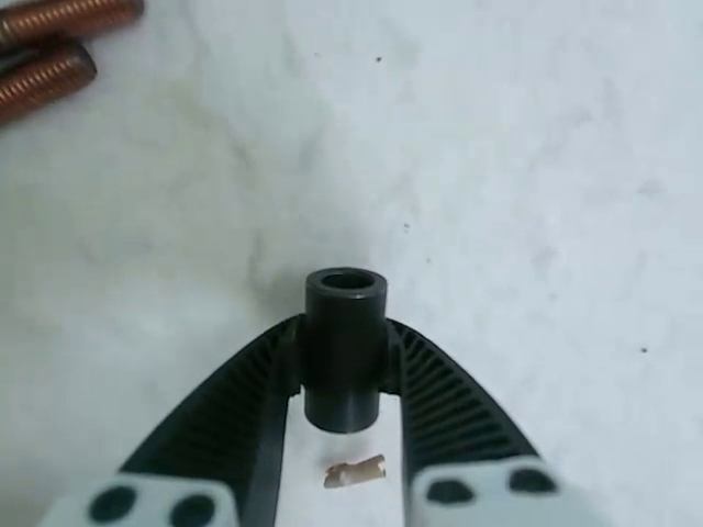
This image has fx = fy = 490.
Q: i need the depth for the upright black sleeve near (346, 302)
A: 11.0 cm
Q: quick check: the surface at (416, 149) or the surface at (470, 391) closer to cam?
A: The surface at (470, 391)
Q: Estimate the camera's range to the surface at (258, 240).
A: 13.4 cm
Q: Compared with the surface at (602, 422), is the surface at (31, 90) closer to the camera?
A: Yes
Q: Next, the distance between the upright black sleeve near (346, 302) and the surface at (470, 391).
A: 3.2 cm
Q: For this image, determine the depth of the surface at (462, 187).
A: 13.0 cm
